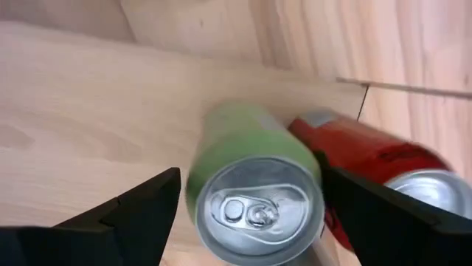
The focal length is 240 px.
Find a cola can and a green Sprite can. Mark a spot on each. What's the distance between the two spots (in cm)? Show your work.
Cola can: pixel (386, 159), depth: about 11.8 cm
Green Sprite can: pixel (256, 204), depth: about 10.1 cm
Difference in the image plane: about 6.8 cm
Depth difference = 11.8 - 10.1 = 1.7 cm
Straight-line distance = sqrt(difference in the image plane^2 + depth difference^2) = sqrt(6.8^2 + 1.7^2) = 7.0 cm
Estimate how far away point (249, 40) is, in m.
0.249
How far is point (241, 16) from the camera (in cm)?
24.3
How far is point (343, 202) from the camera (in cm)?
9.4
